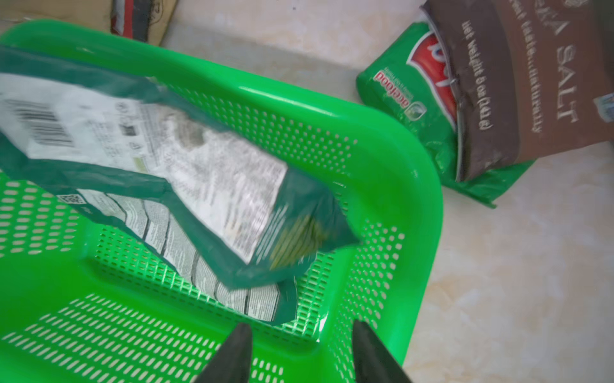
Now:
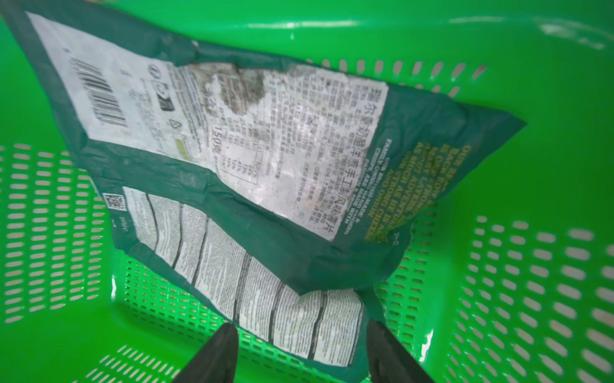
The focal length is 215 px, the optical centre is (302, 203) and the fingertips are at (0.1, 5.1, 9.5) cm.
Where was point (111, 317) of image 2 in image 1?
[81, 270]
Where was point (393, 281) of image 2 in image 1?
[311, 272]
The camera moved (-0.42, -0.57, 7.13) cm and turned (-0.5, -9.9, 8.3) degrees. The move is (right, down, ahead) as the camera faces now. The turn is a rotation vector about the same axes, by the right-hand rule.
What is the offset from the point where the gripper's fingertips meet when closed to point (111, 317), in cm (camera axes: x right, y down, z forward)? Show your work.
Match in image 1: (81, 270)
Lens distortion: small
With the camera's turn undone = (81, 270) rotated by (0.5, 9.9, -8.3) degrees = (156, 283)
Parallax in x = 156 − 111 = 45 px
Pixels from centre = 156 − 302 = -146 px
Depth = (focal length × move right − pixels from centre × move ahead) / parallax = (215 × (-0.42) − (-146) × 7.13) / 45 = (-90.3 − (-1040.98)) / 45 = 950.68 / 45 = 21.1 cm
Right of the camera ≈ -18.8 cm
Down from the camera ≈ 10.4 cm
From the fingertips = (right, down, depth) − fingertips = (-18.8, 10.4, 21.1) − (0.1, 5.1, 9.5) = (-18.9, 5.3, 11.6) cm
Between the fingers? no
